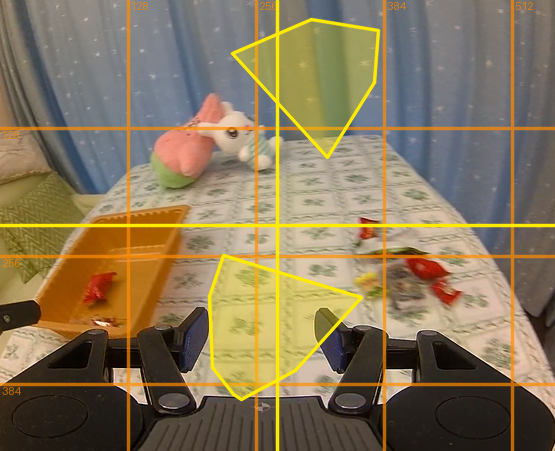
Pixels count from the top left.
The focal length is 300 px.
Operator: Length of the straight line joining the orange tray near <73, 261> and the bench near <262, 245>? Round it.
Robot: 13 inches.
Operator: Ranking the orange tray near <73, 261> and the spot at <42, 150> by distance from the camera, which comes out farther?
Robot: The spot at <42, 150>.
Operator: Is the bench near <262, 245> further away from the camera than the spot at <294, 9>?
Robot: No.
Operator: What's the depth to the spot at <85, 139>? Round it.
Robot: 48 inches.
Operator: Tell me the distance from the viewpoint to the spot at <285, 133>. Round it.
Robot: 37 inches.
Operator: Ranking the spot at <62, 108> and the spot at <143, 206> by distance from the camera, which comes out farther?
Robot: The spot at <62, 108>.
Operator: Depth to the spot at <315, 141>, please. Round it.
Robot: 34 inches.
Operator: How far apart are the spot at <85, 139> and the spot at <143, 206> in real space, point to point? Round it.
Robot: 36 inches.
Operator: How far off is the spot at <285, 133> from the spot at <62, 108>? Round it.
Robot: 44 inches.
